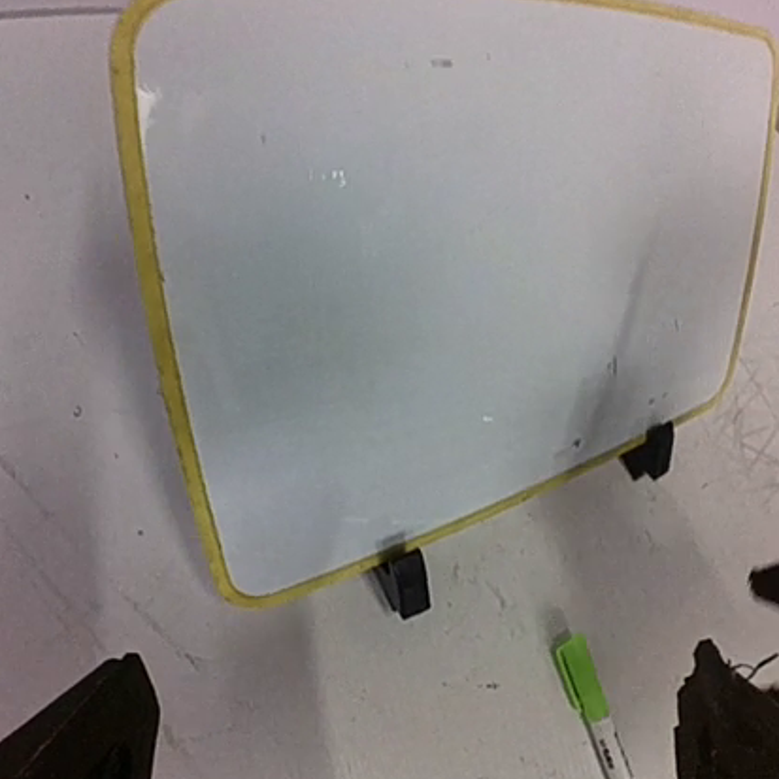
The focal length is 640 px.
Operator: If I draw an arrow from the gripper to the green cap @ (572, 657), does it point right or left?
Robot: right
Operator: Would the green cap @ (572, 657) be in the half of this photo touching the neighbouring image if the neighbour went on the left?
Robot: no
